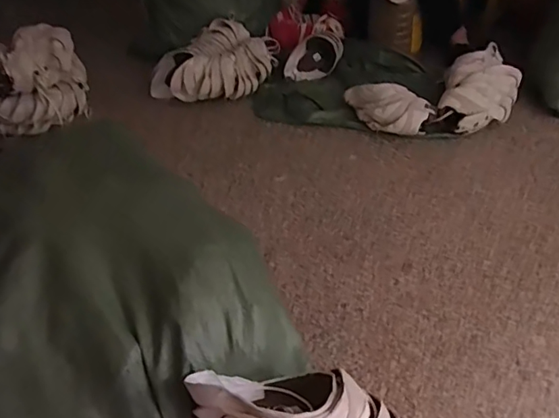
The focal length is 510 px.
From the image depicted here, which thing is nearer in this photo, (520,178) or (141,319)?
(141,319)

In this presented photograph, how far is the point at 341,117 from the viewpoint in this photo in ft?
5.140

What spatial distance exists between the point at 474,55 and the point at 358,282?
910 millimetres

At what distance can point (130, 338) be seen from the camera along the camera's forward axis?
72.3 centimetres

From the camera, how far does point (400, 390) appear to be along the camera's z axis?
0.884 metres

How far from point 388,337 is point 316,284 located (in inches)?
7.48

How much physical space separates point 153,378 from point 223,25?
1413 mm

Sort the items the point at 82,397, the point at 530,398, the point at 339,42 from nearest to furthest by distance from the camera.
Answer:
the point at 82,397
the point at 530,398
the point at 339,42

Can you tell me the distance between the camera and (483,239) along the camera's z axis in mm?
1166

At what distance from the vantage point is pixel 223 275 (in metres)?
0.781

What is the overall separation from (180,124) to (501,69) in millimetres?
980

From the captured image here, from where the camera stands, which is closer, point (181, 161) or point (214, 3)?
point (181, 161)

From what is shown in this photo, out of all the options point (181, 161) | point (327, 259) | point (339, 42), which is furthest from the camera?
point (339, 42)

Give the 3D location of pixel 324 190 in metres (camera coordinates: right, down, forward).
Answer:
(0.116, -0.048, 1.321)

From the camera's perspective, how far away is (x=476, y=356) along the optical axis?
93.0 centimetres

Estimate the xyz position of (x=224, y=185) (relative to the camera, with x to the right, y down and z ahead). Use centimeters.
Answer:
(-14.7, -6.4, 135.8)

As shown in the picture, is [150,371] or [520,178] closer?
[150,371]

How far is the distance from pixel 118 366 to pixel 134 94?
120.3cm

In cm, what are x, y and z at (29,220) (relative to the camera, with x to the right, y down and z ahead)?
(-38.8, 1.8, 79.1)

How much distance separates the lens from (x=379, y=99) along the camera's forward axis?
1.479 meters

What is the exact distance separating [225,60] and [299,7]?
665 millimetres

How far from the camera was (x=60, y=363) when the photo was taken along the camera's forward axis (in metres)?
0.699

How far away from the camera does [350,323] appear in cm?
100.1
